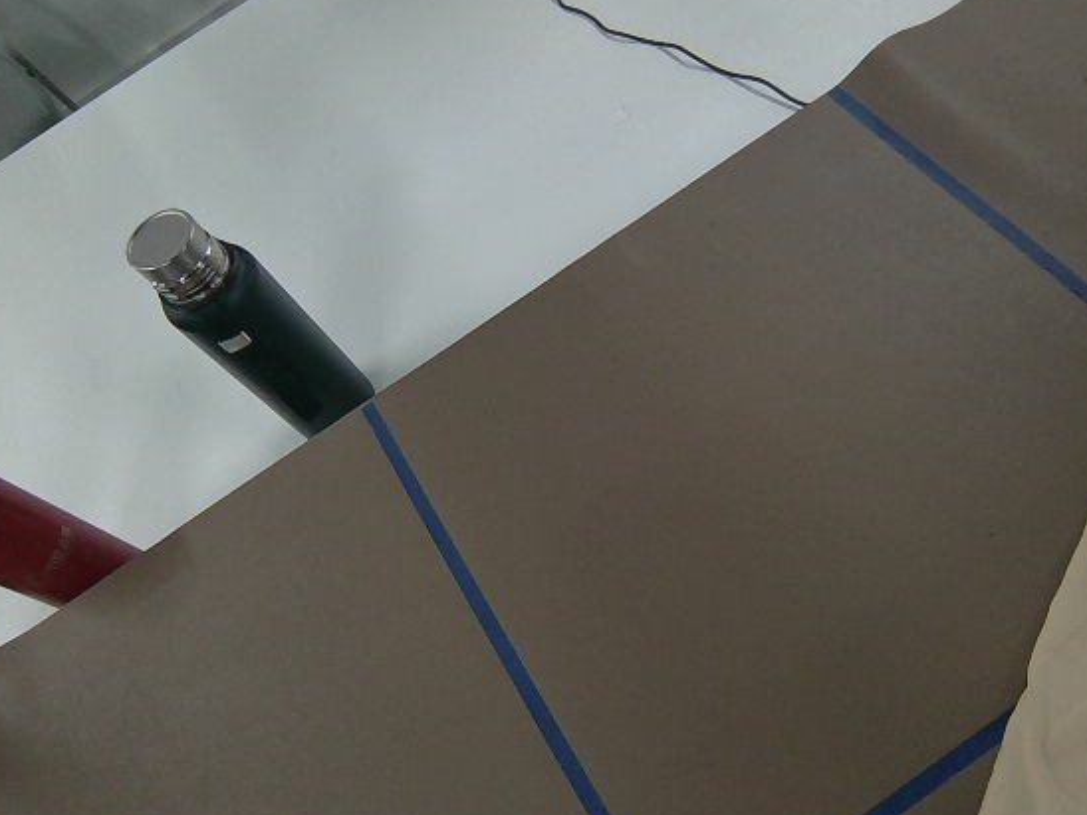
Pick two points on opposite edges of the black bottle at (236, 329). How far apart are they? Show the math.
True size: about 6.8 cm
Opposite edges: (211, 355), (281, 285)
Apparent size = sqrt((281 - 211)^2 + (355 - 285)^2) = 99 px
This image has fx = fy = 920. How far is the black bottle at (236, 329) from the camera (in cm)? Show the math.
Depth = focal length * true size / apparent size = 920 * 6.8 / 99 = 63.2 cm
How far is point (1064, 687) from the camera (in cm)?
45.3
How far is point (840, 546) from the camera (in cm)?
51.6
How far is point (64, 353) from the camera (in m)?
0.89
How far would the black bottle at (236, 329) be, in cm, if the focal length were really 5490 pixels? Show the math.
Depth = focal length * true size / apparent size = 5490 * 6.8 / 99 = 377.1 cm
